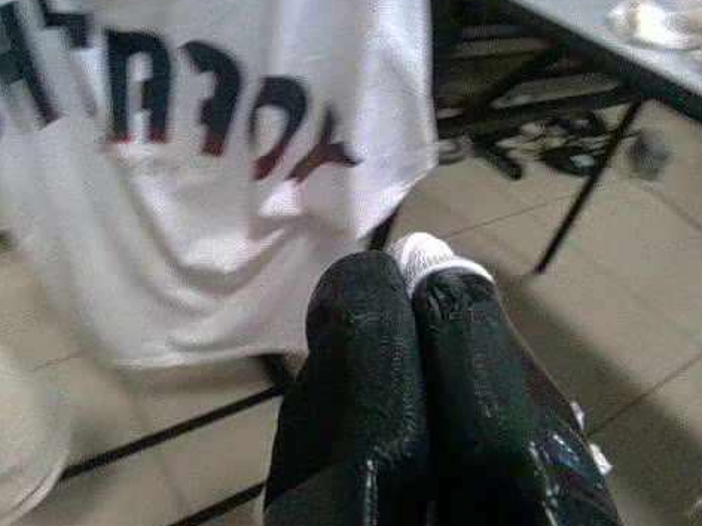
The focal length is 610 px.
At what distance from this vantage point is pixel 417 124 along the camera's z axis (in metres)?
0.484

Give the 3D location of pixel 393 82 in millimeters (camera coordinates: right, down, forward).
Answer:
(32, -139, 457)

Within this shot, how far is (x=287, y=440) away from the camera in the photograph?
6.8 centimetres

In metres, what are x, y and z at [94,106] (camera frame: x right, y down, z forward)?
(-0.219, -0.134, 0.507)

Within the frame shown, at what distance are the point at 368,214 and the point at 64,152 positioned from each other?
276mm

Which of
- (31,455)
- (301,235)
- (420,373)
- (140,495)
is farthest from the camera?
(140,495)

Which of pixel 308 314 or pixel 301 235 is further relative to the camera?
pixel 301 235

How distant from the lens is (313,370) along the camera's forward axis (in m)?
0.072

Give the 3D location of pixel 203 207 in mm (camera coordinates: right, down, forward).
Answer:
(-142, -53, 572)

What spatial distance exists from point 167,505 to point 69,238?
1.490 ft

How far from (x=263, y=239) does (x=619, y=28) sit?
16.22 inches

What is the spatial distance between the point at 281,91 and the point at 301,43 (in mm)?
44

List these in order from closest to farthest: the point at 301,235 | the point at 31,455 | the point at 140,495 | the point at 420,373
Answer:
the point at 420,373 → the point at 31,455 → the point at 301,235 → the point at 140,495

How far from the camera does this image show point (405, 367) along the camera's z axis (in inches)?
2.61

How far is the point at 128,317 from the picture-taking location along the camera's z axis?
0.666 metres

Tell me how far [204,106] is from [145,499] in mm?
608

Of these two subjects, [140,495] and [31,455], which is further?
[140,495]

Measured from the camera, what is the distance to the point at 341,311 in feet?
0.245

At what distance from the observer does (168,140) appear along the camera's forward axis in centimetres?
52.8

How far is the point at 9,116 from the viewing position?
0.507 meters

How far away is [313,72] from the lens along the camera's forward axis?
46.1 cm

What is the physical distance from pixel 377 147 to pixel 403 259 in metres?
0.413

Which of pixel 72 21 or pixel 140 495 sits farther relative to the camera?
pixel 140 495
